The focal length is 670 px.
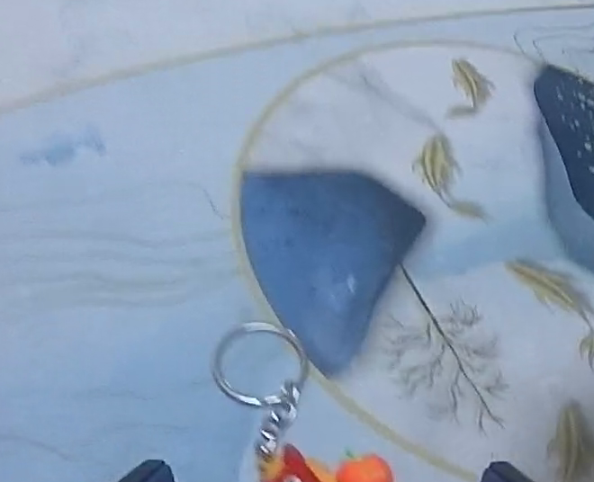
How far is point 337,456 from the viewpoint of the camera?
0.183 meters

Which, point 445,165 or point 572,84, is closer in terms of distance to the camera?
point 445,165

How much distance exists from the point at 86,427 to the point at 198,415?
33 mm

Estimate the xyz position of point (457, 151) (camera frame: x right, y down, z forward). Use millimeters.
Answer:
(67, -38, 276)

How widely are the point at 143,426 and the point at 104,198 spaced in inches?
3.67

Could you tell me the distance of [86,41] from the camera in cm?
30.6

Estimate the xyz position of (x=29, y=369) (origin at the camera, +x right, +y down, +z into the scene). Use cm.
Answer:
(-8.3, 3.8, 19.2)

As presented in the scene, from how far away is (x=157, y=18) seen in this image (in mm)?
323

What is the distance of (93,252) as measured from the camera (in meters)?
0.224

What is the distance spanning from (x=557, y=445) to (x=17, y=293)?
7.13 inches

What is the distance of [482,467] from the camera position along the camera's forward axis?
18.4cm

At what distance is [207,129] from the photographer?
0.269 metres

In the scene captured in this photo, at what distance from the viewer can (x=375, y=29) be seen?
1.095 ft

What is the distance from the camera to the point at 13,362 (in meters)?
0.193

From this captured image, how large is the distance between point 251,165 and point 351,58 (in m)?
0.091

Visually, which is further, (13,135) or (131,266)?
(13,135)

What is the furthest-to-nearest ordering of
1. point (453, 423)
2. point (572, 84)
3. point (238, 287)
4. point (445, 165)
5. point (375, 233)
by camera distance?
point (572, 84) > point (445, 165) > point (375, 233) > point (238, 287) > point (453, 423)

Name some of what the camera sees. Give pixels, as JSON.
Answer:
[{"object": "metal ring", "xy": [256, 363]}]
